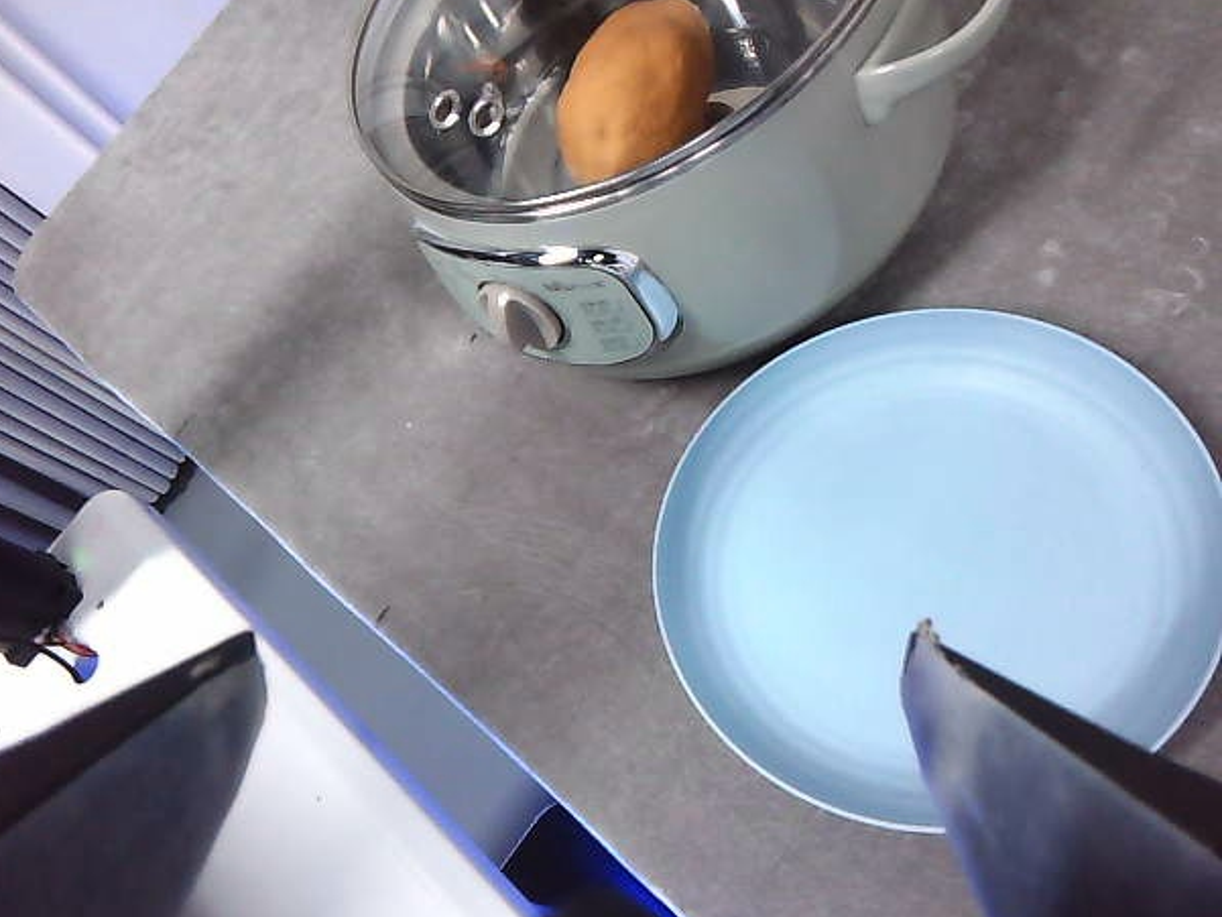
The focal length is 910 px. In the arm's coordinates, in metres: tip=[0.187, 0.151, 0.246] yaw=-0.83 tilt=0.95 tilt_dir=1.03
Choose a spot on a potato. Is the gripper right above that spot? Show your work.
Potato: at (633, 86)
Spot straight below the gripper: (827, 870)
Gap right in the picture ≈ -0.028 m
Gap up in the picture ≈ 0.291 m
Picture right, in the arm's axes = (cos(yaw), sin(yaw)) = (cos(-0.83), sin(-0.83)) = (0.675, -0.738)
Picture up, in the arm's axes = (-sin(yaw), cos(yaw)) = (0.738, 0.675)
Move = gap right × picture right + gap up × picture up = -0.028 × (0.675, -0.738) + 0.291 × (0.738, 0.675) = (0.196, 0.217) m
Goal = tip + move = (0.187, 0.151) + (0.196, 0.217) = (0.383, 0.368) m
Distance to move = √(0.196² + 0.217²) = 0.292 m
Lined up (within 0.02 m)? 0.292 ≥ 0.02, so no
